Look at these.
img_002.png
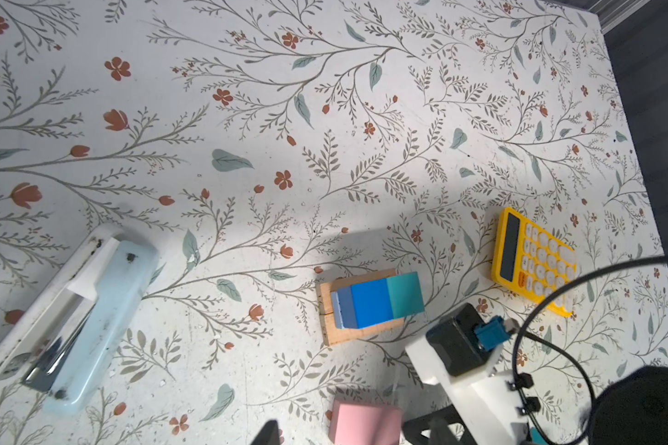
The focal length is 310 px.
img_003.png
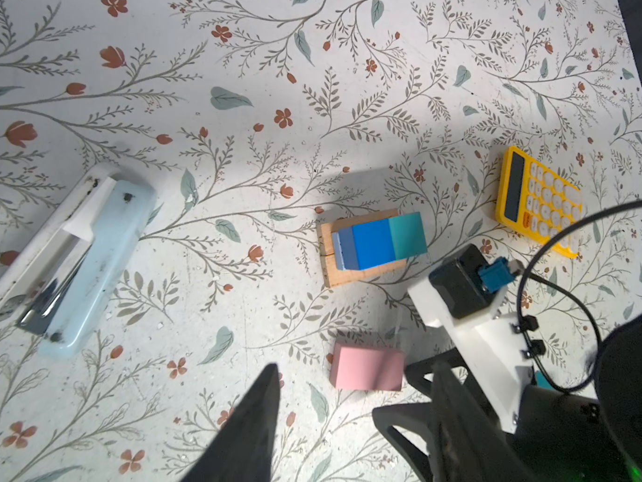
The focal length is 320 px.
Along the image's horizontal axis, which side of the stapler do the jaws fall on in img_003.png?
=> right
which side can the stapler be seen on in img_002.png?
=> left
